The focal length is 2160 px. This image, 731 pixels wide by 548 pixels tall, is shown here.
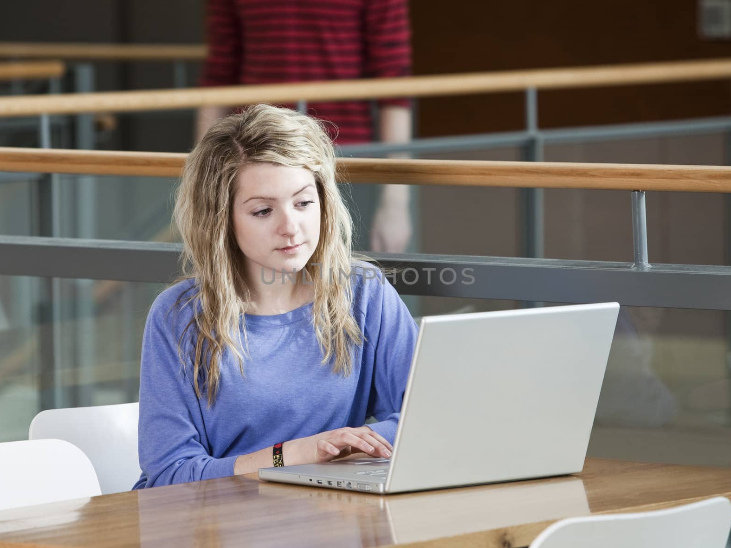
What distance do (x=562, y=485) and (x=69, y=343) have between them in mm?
2843

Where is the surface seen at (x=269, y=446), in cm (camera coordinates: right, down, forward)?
(-17, 30, 376)

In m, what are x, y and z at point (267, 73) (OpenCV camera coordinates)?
(-0.34, -0.70, 7.52)

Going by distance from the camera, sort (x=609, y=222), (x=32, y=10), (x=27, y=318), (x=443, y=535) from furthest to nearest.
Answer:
(x=32, y=10), (x=609, y=222), (x=27, y=318), (x=443, y=535)

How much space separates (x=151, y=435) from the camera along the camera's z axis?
359 centimetres

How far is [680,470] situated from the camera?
3236 millimetres

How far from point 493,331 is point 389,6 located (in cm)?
412

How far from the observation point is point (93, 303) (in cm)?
559

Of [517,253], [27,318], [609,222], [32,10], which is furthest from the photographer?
[32,10]

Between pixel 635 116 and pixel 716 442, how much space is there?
10215 mm

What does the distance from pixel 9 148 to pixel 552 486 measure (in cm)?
239

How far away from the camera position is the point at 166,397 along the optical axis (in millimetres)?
3602

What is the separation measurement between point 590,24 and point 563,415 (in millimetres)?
11350

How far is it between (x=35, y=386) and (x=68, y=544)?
9.64 feet

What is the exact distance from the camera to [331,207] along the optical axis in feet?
12.7

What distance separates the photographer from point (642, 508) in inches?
111

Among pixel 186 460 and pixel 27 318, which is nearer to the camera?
pixel 186 460

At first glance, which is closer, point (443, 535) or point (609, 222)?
point (443, 535)

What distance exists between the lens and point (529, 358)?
9.55ft

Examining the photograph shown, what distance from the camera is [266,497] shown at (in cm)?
297

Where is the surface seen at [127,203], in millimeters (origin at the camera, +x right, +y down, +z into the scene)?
(-735, -220, 6696)

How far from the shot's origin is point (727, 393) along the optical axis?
401cm

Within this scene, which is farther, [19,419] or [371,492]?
[19,419]
